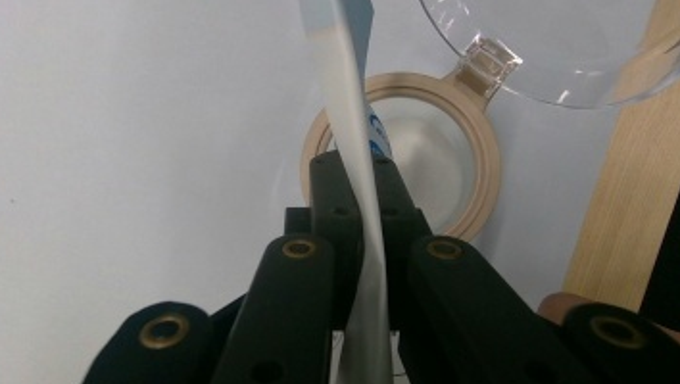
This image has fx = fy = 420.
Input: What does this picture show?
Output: A black gripper holds a thin white and blue item above a round container with a tan rim and an open clear lid, on a pale surface.
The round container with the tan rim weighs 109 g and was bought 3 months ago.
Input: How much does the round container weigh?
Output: The round container weighs 109 g.
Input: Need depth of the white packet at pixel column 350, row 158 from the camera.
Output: 3.9 in
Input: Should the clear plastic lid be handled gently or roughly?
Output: Gently
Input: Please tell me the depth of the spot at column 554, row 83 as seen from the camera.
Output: 5.4 in
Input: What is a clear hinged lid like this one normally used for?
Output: It is used to cover a container while letting you see inside.
